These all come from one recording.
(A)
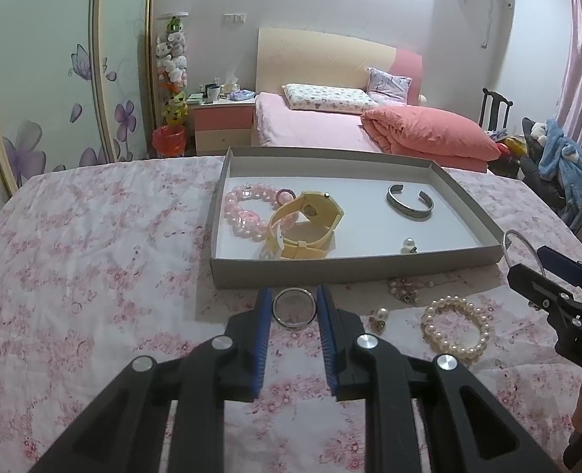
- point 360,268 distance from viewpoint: 0.208m
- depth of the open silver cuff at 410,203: 0.330m
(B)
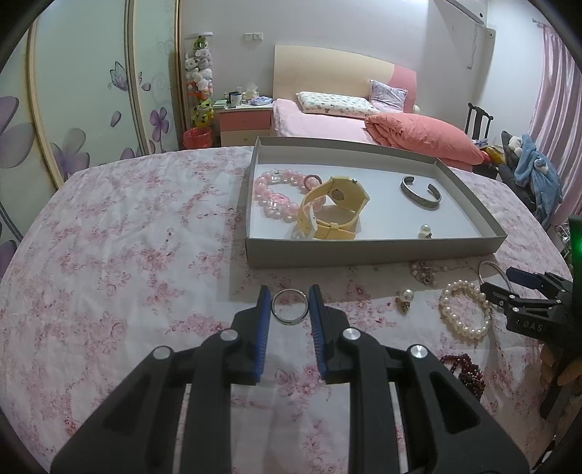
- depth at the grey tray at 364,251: 0.174m
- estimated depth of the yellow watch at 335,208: 0.243m
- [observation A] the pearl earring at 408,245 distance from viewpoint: 0.252m
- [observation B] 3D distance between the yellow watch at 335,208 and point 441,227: 0.144m
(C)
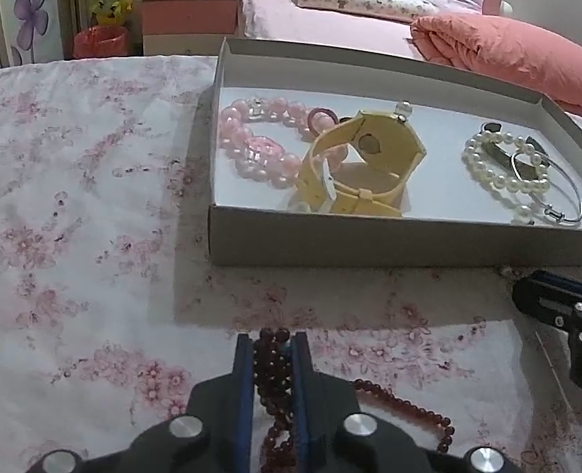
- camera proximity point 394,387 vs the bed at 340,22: Point 394,387
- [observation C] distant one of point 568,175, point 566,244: Point 568,175
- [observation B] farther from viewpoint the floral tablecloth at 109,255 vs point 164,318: The floral tablecloth at 109,255
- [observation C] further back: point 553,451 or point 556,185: Point 556,185
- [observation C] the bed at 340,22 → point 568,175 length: 1.357m
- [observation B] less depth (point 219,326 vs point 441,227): Point 219,326
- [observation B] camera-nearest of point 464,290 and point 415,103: Point 464,290
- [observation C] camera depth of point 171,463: 0.060m
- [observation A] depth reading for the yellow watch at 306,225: 0.274m
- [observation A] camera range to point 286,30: 1.558m
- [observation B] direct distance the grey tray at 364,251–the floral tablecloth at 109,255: 0.245m
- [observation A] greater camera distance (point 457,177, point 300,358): Point 457,177
